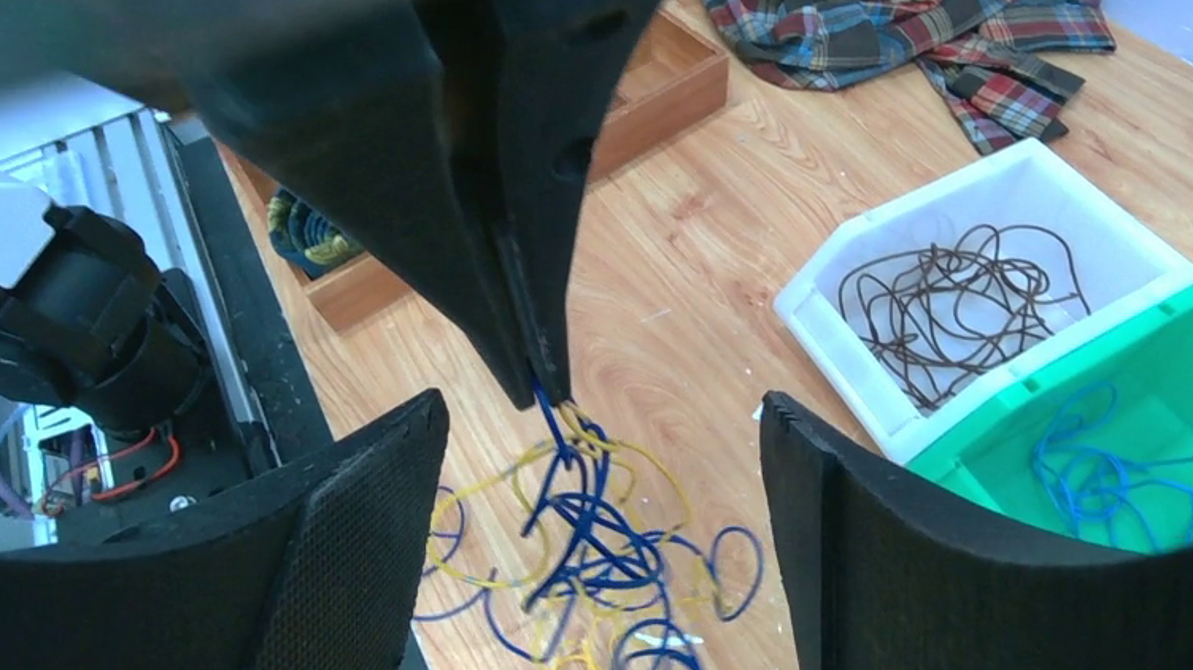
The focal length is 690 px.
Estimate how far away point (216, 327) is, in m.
0.47
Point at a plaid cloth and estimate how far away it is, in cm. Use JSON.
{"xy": [833, 11], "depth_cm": 57.0}
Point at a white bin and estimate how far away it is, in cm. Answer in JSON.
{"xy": [1019, 188], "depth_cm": 41.1}
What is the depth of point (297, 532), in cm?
8.1
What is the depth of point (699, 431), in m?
0.41
